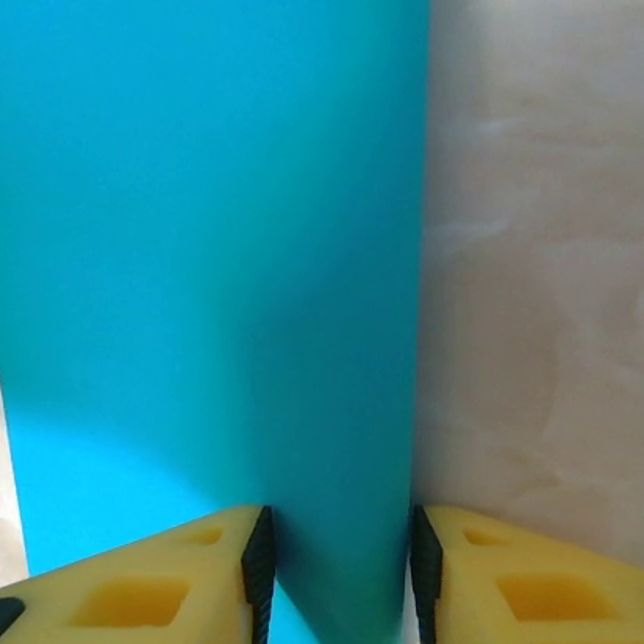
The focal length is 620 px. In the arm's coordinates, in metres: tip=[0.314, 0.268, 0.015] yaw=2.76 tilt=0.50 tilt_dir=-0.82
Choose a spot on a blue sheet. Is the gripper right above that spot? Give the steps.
Blue sheet: at (193, 96)
Where the gripper would land: (351, 527)
Error right in the picture ~ -0.025 m
Error up in the picture ~ 0.064 m
Picture right, in the arm's axes = (cos(yaw), sin(yaw)) = (cos(2.76), sin(2.76)) = (-0.928, 0.372)
Picture up, in the arm's axes = (-sin(yaw), cos(yaw)) = (-0.372, -0.928)
Move = error right * picture right + error up * picture up = -0.025 * (-0.928, 0.372) + 0.064 * (-0.372, -0.928) = (-0.001, -0.069) m
Goal = tip + move = (0.314, 0.268) + (-0.001, -0.069) = (0.313, 0.199) m
Distance to move = sqrt((-0.001)**2 + (-0.069)**2) = 0.069 m
Lined up (within 0.02 m)? 0.069 >= 0.02, so no
